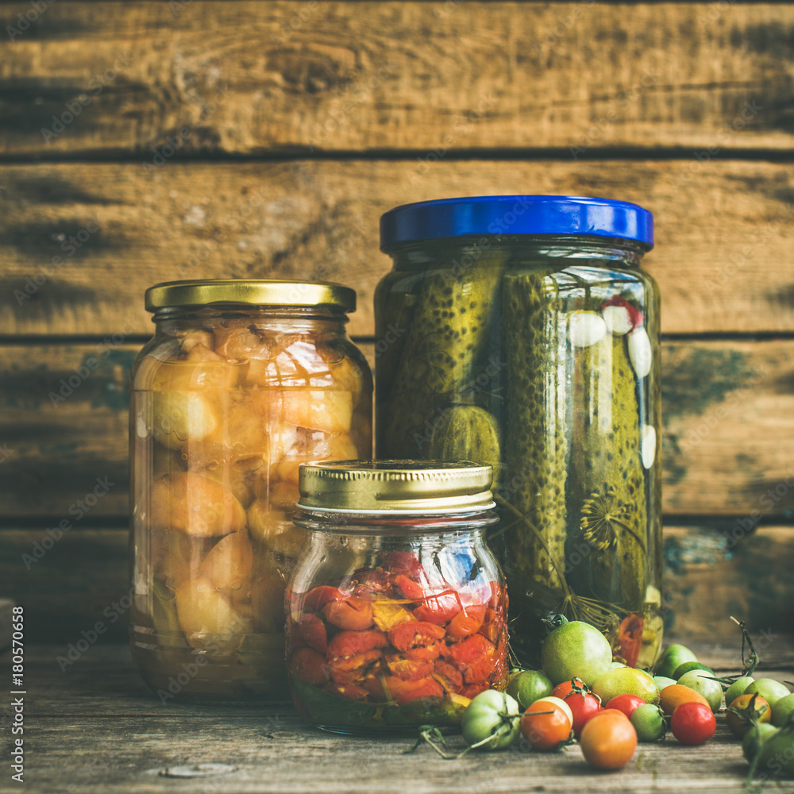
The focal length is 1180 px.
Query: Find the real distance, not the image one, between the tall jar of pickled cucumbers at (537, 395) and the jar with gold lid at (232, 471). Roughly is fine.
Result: distance from the tall jar of pickled cucumbers at (537, 395) to the jar with gold lid at (232, 471) is roughly 12 centimetres
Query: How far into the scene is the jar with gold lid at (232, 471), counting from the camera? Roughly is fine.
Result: The depth of the jar with gold lid at (232, 471) is 44 centimetres.
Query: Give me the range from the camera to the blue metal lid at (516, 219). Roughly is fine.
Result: The estimated depth of the blue metal lid at (516, 219) from the camera is 45 centimetres.
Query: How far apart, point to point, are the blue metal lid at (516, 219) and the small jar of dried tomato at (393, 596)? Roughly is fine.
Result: Between the blue metal lid at (516, 219) and the small jar of dried tomato at (393, 596), the distance is 15 centimetres.
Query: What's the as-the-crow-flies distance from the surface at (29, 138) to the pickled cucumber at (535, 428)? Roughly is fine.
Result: Measured point to point, the surface at (29, 138) and the pickled cucumber at (535, 428) are 31 centimetres apart.
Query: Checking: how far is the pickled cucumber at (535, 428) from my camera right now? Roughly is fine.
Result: From the viewpoint of this photo, the pickled cucumber at (535, 428) is 45 centimetres away.
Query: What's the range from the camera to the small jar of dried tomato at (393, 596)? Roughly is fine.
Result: Measured from the camera, the small jar of dried tomato at (393, 596) is 40 centimetres away.
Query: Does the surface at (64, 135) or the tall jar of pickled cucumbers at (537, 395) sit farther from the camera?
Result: Between the surface at (64, 135) and the tall jar of pickled cucumbers at (537, 395), the object deeper in the scene is the surface at (64, 135).
